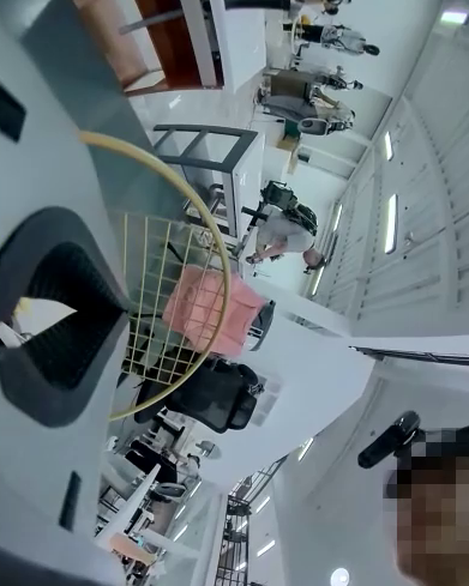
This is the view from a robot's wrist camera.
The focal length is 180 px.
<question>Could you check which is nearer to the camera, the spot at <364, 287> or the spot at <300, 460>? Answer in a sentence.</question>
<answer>In the comparison between the spot at <364, 287> and the spot at <300, 460>, the closer to the camera is the spot at <364, 287>.</answer>
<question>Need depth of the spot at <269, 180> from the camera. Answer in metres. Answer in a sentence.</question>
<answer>In this image, the depth of the spot at <269, 180> is roughly 3.95 m.</answer>
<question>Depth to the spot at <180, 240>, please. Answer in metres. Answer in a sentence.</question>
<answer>The spot at <180, 240> sits 1.51 m from the camera.</answer>
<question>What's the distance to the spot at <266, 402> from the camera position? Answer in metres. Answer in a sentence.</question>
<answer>From the viewpoint of this photo, the spot at <266, 402> is 3.11 m away.</answer>
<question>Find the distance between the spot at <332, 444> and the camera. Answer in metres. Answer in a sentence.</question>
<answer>From where the picture was taken, the spot at <332, 444> is about 5.14 m away.</answer>
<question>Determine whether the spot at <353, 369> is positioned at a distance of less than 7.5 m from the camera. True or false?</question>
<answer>True</answer>
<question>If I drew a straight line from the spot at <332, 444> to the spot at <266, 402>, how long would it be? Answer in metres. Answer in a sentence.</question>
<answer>From the spot at <332, 444> to the spot at <266, 402> it is 5.27 m.</answer>
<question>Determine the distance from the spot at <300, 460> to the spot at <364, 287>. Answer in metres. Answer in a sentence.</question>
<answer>The distance separating the spot at <300, 460> and the spot at <364, 287> is roughly 6.81 m.</answer>
